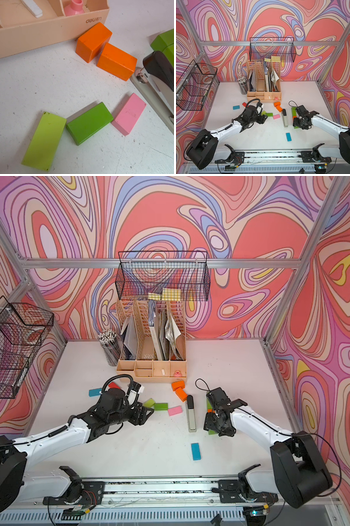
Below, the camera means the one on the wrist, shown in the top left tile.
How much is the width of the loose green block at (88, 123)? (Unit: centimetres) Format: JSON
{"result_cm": 2.8}

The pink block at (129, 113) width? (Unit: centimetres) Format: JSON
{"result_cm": 2.9}

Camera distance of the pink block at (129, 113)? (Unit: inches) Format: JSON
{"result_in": 8.4}

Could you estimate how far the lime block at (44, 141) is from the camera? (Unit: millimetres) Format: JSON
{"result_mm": 164}

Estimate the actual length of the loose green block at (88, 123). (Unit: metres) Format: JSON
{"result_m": 0.060}

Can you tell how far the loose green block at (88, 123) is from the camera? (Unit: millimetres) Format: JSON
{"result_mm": 188}

